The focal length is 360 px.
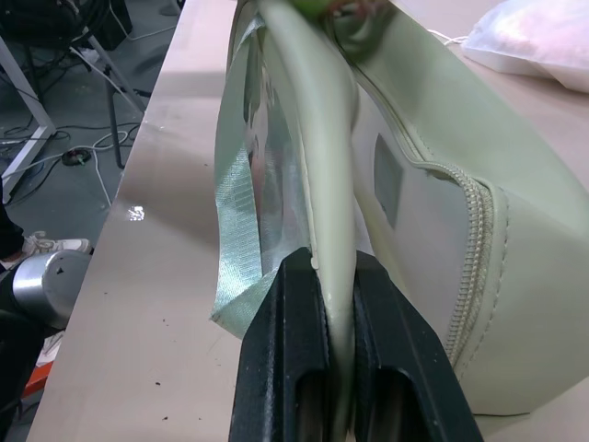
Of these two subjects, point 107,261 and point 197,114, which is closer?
point 107,261

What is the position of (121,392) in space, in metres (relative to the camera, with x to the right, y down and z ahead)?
(-0.093, 0.096, 0.201)

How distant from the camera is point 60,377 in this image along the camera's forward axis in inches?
8.08

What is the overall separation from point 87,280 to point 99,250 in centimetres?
2.6

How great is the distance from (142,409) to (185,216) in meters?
0.143

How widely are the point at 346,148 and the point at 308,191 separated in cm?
1.4

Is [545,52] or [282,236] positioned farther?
[545,52]

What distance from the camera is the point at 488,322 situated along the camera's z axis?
80 mm

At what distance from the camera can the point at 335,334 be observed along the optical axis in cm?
6.7

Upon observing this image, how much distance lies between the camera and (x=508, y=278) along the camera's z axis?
3.06 inches

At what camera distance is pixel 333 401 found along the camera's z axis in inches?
2.55

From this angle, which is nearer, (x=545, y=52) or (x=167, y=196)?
(x=167, y=196)

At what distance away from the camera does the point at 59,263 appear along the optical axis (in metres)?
0.367

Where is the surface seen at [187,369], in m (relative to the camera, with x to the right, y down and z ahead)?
(-0.059, 0.086, 0.209)

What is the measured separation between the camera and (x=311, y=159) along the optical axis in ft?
0.279

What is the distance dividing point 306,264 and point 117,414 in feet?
0.588

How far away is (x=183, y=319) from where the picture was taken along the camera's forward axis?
0.756 ft

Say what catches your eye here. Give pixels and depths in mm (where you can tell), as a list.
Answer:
- pale strap [333,222]: 76 mm
- green pouch [433,212]
